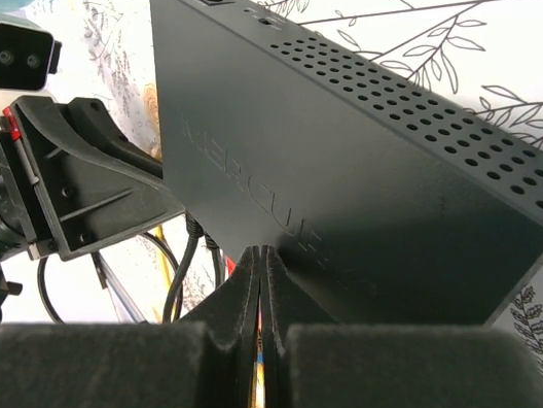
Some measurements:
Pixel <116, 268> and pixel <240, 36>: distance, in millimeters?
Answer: 550
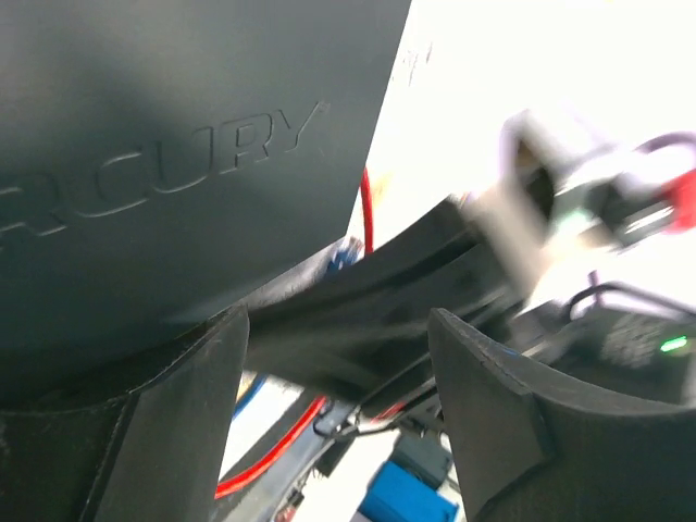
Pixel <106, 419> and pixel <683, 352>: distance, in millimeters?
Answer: 217
